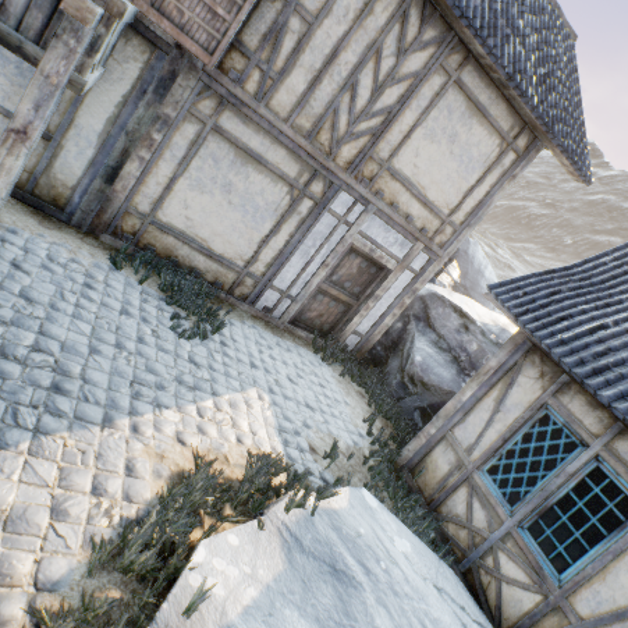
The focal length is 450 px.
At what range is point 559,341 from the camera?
5481 millimetres

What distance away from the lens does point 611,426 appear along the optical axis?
498 centimetres

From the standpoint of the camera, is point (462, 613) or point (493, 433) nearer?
point (462, 613)

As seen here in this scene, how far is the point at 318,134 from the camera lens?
7.07 m

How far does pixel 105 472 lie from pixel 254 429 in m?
2.05

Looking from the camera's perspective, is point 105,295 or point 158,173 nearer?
point 105,295

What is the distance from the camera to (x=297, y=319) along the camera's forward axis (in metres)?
8.94

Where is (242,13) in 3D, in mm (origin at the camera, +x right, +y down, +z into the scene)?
(-887, -3819, 5620)

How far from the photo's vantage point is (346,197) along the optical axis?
777 cm

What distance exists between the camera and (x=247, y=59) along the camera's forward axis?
247 inches

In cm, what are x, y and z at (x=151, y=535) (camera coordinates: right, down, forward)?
(-120, 164, 342)

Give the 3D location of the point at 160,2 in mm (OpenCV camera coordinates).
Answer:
(-1880, -3865, 5542)

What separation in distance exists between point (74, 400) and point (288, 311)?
15.6ft

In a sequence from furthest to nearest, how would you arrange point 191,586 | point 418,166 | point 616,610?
point 418,166, point 616,610, point 191,586

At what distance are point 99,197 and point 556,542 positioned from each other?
7.53m

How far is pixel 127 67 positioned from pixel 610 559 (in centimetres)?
816

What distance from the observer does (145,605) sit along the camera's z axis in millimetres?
3261

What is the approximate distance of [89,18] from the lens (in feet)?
12.8

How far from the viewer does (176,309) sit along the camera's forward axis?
6.84 metres

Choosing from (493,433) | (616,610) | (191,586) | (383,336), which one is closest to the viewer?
(191,586)

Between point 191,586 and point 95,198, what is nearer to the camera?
point 191,586

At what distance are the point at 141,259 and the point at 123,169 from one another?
54.5 inches

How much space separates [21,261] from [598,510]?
719cm
